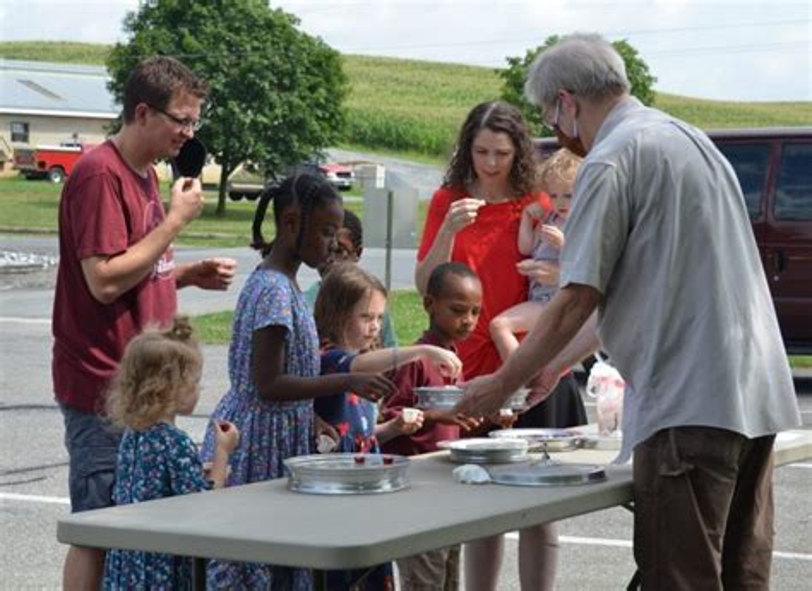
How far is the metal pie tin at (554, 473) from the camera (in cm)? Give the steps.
Edge pixels: (488, 473), (606, 473)
Real size ≈ 31.7 cm
Apparent size = 606 − 488 = 118 px
Focal length ≈ 1820 px
Depth = focal length × real size ÷ apparent size = 1820 × 31.7 ÷ 118 = 488.9 cm
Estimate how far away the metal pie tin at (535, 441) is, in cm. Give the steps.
Edge pixels: (488, 435), (583, 438)
Real size ≈ 30.5 cm
Apparent size = √((583 − 488)² + (438 − 435)²) = 95 px
Depth = focal length × real size ÷ apparent size = 1820 × 30.5 ÷ 95 = 584.3 cm
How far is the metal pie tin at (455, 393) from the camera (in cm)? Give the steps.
Edge pixels: (413, 396), (527, 396)
Real size ≈ 35.2 cm
Apparent size = 527 − 413 = 114 px
Depth = focal length × real size ÷ apparent size = 1820 × 35.2 ÷ 114 = 562.0 cm
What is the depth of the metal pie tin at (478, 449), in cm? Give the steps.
Edge pixels: (439, 446), (528, 446)
Real size ≈ 26.1 cm
Apparent size = 528 − 439 = 89 px
Depth = focal length × real size ÷ apparent size = 1820 × 26.1 ÷ 89 = 533.7 cm
